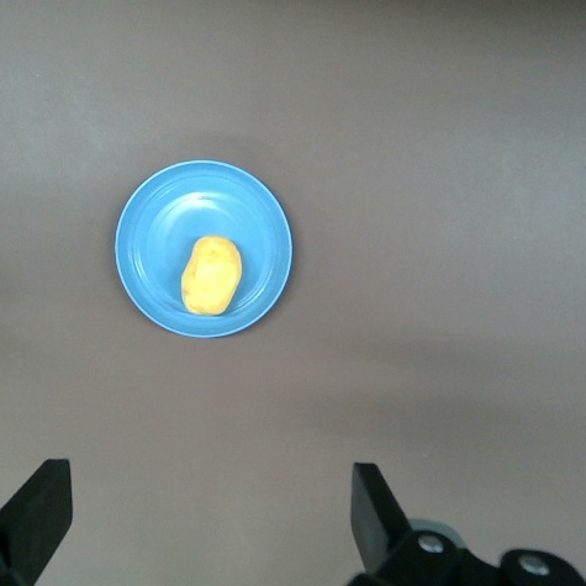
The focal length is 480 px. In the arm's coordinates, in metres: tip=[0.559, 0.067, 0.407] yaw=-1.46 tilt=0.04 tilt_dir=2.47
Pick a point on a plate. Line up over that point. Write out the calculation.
Plate: at (193, 200)
Spot straight below the gripper: (245, 300)
Offset right in the picture ≈ -0.058 m
Offset up in the picture ≈ 0.113 m
Picture right, in the arm's axes = (cos(yaw), sin(yaw)) = (cos(-1.46), sin(-1.46)) = (0.111, -0.994)
Picture up, in the arm's axes = (-sin(yaw), cos(yaw)) = (0.994, 0.111)
Move = offset right · picture right + offset up · picture up = -0.058 · (0.111, -0.994) + 0.113 · (0.994, 0.111) = (0.106, 0.070) m
New position = tip + move = (0.559, 0.067) + (0.106, 0.070) = (0.665, 0.137) m
Length of the move = √(0.106² + 0.070²) = 0.127 m
Lined up to begin with (within 0.02 m)? 0.127 ≥ 0.02, so no
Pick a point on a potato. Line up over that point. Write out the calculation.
Potato: at (212, 272)
Spot straight below the gripper: (245, 300)
Offset right in the picture ≈ -0.033 m
Offset up in the picture ≈ 0.036 m
Picture right, in the arm's axes = (cos(yaw), sin(yaw)) = (cos(-1.46), sin(-1.46)) = (0.111, -0.994)
Picture up, in the arm's axes = (-sin(yaw), cos(yaw)) = (0.994, 0.111)
Move = offset right · picture right + offset up · picture up = -0.033 · (0.111, -0.994) + 0.036 · (0.994, 0.111) = (0.032, 0.037) m
New position = tip + move = (0.559, 0.067) + (0.032, 0.037) = (0.591, 0.104) m
Length of the move = √(0.032² + 0.037²) = 0.049 m
Lined up to begin with (within 0.02 m)? 0.049 ≥ 0.02, so no
